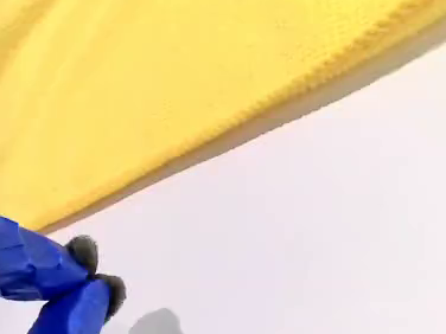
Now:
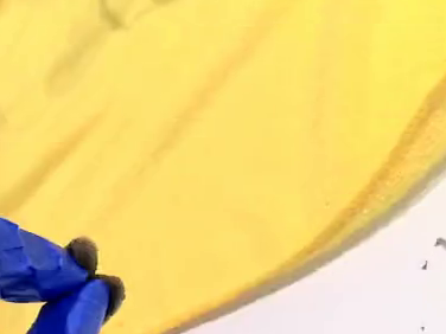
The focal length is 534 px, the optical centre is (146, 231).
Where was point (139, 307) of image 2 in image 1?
[118, 148]
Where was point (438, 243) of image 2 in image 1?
out of view
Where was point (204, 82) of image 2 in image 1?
out of view
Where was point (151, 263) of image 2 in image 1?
[141, 92]
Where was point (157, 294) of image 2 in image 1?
[140, 130]
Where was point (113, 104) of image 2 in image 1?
out of view
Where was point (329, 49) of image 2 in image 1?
out of view
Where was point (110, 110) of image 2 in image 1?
out of view
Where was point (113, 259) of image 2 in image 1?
[102, 91]
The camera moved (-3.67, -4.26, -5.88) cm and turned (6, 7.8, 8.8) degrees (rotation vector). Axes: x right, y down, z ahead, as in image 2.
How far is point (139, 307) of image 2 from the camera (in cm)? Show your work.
Match in image 1: (118, 148)
Lens distortion: small
Corrected for the turn = (118, 148) rotated by (-6, -7.8, -8.8) degrees = (37, 214)
Shift in x = 37 − 139 = -102 px
Pixels from centre = 37 − 146 = -109 px
Depth = (focal length × move right − pixels from centre × move ahead) ÷ shift = (534 × (-3.67) − (-109) × (-5.88)) ÷ (-102) = (-1959.78 − 640.92) ÷ (-102) = -2600.7 ÷ (-102) = 25.5 cm
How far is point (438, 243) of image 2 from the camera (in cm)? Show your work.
Match in image 1: out of view, so can't triangulate
Depth by eye ≈ 16.7 cm
